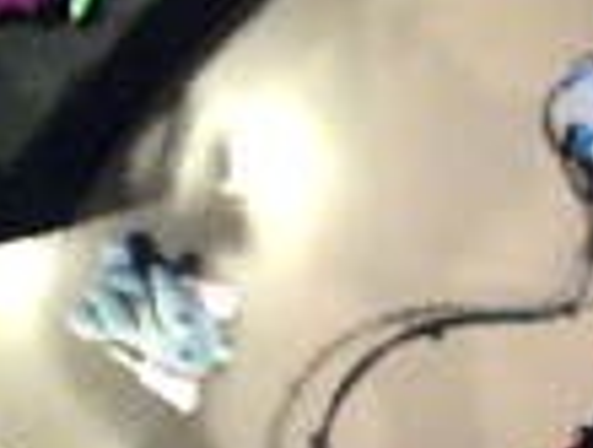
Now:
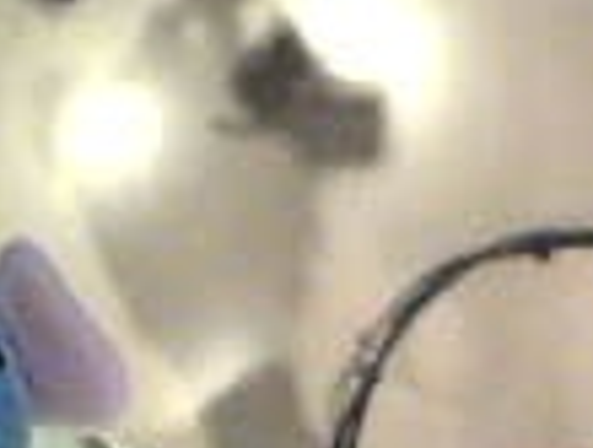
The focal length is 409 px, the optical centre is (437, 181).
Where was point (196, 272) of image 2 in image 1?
[186, 408]
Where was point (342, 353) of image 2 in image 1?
[284, 441]
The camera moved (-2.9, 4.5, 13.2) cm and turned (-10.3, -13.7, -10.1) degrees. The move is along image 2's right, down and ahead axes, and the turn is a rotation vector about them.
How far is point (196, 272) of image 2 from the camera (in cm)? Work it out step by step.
Same point in image 1: (186, 408)
Lens distortion: too large to triangulate
Estimated depth ≈ 16.0 cm
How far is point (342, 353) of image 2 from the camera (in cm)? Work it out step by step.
Same point in image 1: (284, 441)
Lens distortion: too large to triangulate
Estimated depth ≈ 19.4 cm
